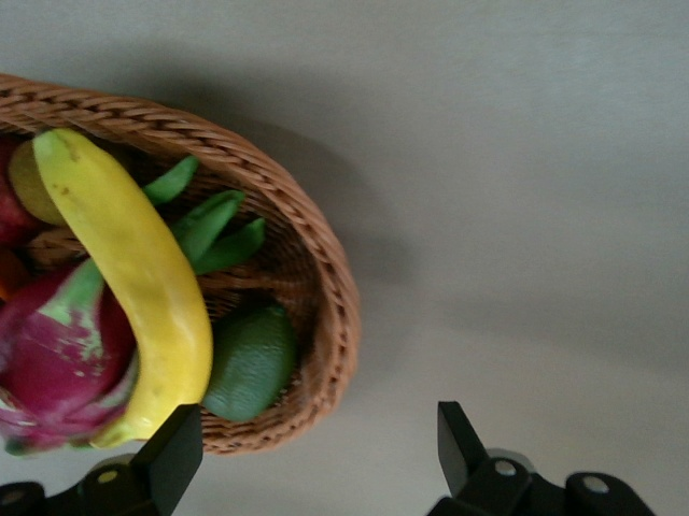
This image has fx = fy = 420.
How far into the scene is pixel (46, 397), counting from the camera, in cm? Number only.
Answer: 24.2
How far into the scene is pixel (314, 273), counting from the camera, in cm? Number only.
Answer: 28.8
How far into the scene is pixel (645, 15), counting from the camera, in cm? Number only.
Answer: 21.7
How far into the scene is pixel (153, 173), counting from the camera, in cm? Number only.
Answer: 27.6
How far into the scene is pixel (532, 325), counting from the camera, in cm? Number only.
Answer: 29.7
